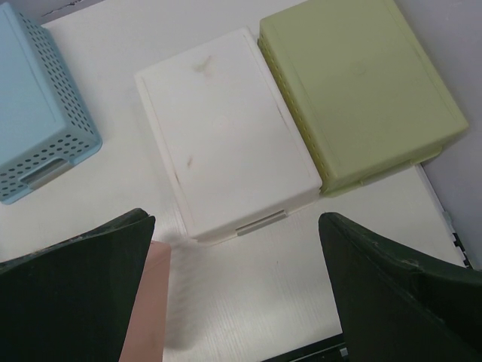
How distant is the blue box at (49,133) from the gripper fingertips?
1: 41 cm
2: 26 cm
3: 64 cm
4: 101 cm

1

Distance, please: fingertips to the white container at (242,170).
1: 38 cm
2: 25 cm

2

